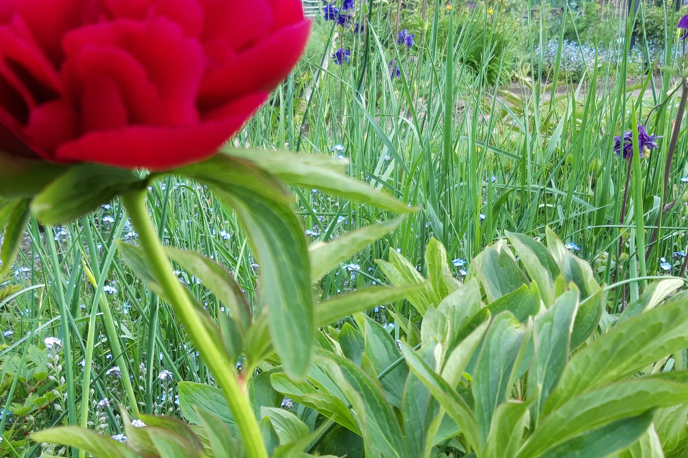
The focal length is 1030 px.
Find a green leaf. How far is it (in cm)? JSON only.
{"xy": [269, 251], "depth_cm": 34.9}
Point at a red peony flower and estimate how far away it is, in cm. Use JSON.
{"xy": [106, 40], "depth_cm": 31.3}
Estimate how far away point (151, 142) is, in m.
0.311
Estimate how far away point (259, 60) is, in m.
0.326
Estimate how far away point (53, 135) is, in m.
0.317
